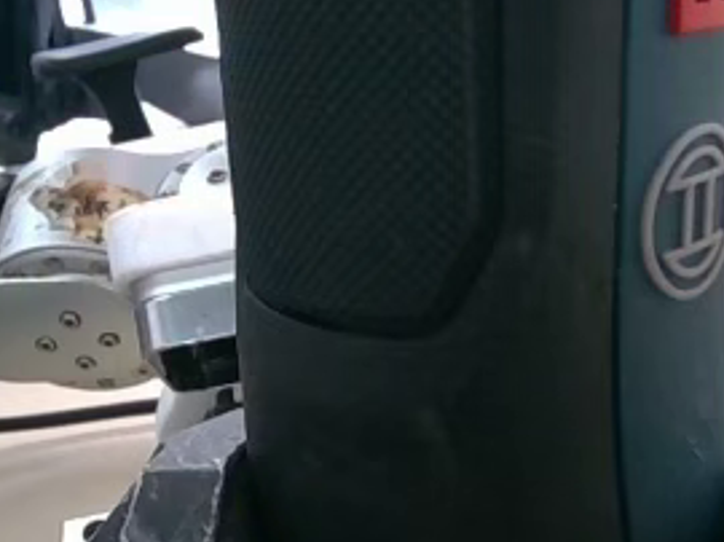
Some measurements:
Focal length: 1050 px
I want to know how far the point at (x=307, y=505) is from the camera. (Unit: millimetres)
Around 74 millimetres.
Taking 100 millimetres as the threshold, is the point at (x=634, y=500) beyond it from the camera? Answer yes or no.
no
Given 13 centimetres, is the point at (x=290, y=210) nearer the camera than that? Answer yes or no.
yes
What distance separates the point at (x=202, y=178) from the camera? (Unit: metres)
Roughly 0.279 metres.
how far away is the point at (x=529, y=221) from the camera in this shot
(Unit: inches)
About 2.4 inches.
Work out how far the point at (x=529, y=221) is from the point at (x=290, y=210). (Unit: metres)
Roughly 0.016 metres in a straight line.
